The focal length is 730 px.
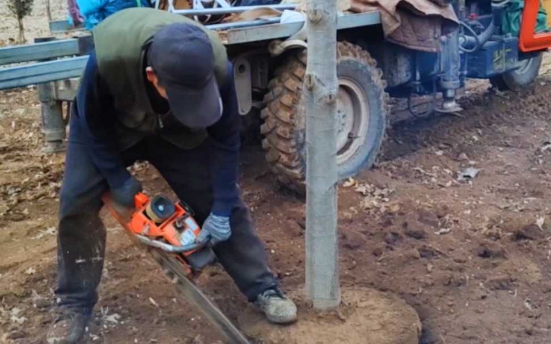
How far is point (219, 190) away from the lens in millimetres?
3549

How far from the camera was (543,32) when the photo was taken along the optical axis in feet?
25.6

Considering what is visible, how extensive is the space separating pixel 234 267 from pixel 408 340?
972 mm

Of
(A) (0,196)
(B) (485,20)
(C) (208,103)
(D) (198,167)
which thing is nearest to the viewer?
(C) (208,103)

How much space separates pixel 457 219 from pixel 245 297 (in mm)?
1732

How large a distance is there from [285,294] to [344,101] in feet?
7.40

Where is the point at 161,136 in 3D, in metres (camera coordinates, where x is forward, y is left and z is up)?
(3.56, 0.55, 0.17)

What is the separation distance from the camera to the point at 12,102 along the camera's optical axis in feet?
29.6

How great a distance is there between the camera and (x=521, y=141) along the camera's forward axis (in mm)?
6883

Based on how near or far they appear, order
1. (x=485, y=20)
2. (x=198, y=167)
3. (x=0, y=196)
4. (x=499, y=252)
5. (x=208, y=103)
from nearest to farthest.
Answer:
(x=208, y=103) < (x=198, y=167) < (x=499, y=252) < (x=0, y=196) < (x=485, y=20)

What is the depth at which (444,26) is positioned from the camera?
19.9 feet

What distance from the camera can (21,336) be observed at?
12.7 ft

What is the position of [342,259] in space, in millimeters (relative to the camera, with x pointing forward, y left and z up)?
(4566, -419, -545)

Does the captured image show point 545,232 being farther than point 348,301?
Yes

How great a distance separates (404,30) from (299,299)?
2752 millimetres

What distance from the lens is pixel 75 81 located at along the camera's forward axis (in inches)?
220

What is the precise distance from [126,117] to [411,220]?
2.40 meters

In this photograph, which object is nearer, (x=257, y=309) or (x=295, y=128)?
(x=257, y=309)

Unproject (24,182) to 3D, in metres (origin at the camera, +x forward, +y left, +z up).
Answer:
(6.16, 2.11, -0.09)

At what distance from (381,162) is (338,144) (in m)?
0.64

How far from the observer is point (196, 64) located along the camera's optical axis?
113 inches

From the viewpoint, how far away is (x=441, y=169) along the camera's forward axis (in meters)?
6.19

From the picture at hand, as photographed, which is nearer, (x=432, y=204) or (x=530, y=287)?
(x=530, y=287)
